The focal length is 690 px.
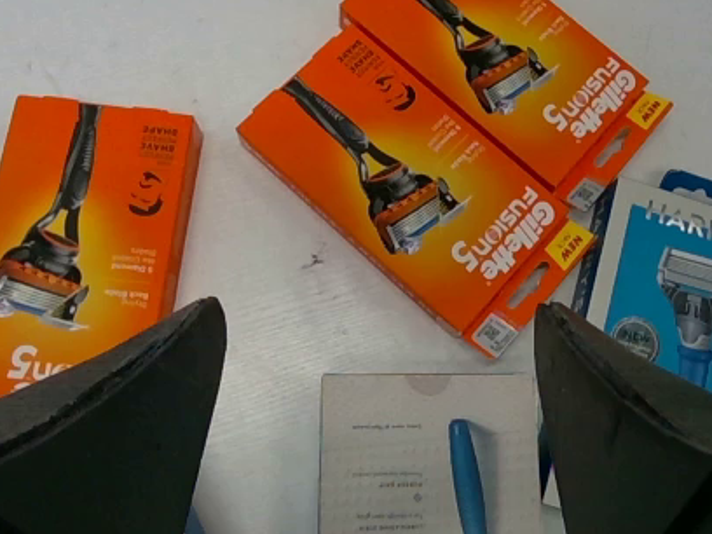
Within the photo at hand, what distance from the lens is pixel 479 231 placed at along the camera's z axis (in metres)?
0.386

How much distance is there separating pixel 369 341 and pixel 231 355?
0.254 feet

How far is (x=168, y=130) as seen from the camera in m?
0.393

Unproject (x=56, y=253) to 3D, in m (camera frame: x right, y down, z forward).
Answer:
(-0.159, -0.007, 0.376)

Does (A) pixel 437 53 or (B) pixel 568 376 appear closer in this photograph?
(B) pixel 568 376

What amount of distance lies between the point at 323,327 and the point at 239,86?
15.9 cm

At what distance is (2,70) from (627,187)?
0.381 m

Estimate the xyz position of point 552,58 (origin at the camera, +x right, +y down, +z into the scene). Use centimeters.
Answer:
(12.2, -12.9, 41.2)

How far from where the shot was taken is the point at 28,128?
1.276 feet

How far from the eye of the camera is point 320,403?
35.6 cm

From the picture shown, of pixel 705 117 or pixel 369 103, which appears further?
pixel 705 117

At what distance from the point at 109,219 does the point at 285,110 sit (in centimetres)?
11.4

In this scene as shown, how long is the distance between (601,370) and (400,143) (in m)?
0.309

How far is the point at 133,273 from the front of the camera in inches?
14.78

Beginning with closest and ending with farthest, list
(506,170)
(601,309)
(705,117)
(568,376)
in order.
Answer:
1. (568,376)
2. (601,309)
3. (506,170)
4. (705,117)

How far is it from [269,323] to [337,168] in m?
0.096

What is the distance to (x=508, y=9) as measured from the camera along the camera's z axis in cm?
41.9

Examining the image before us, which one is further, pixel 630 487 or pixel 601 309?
pixel 601 309

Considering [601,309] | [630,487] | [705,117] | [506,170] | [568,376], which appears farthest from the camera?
[705,117]

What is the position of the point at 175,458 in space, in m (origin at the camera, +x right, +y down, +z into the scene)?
(-0.031, 0.033, 0.122)

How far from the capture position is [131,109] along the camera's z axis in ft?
1.295

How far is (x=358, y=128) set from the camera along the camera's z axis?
0.397m

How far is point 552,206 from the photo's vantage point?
391 mm
